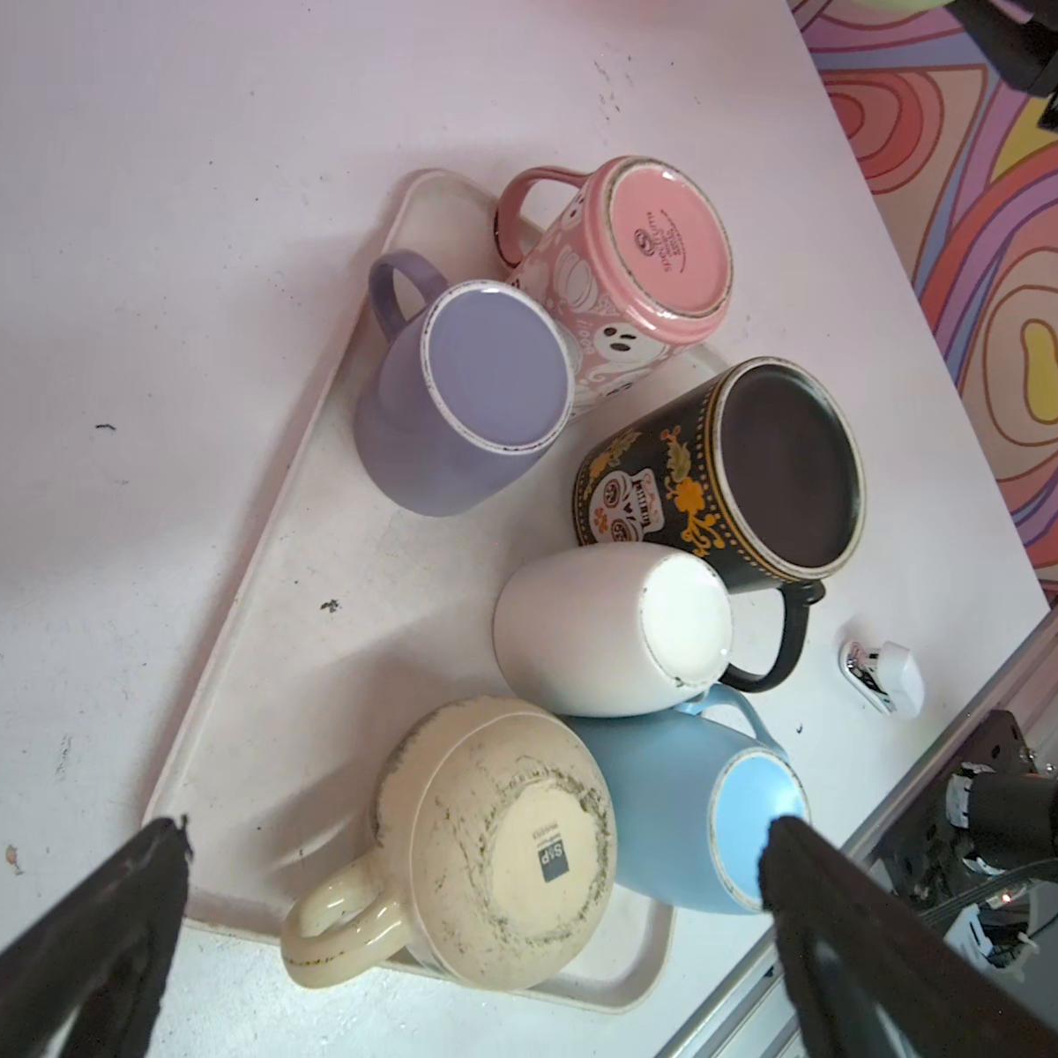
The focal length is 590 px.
In image pixels, stepping by dx = x of the black mug at (731,479) minus x of the tan mug at (484,875) moves you which way, right or left? Return JSON.
Answer: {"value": "right"}
If the camera were level and pointing due south, would the tan handle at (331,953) be toward the west or east? Return JSON.
Answer: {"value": "east"}
Which way could the tan mug at (484,875) slide in the image and risk hitting the black mug at (731,479), right or left? Return JSON.
Answer: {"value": "right"}
Rotating the image by a half turn, which half holds the tan handle, right or left? Return JSON.
Answer: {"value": "right"}
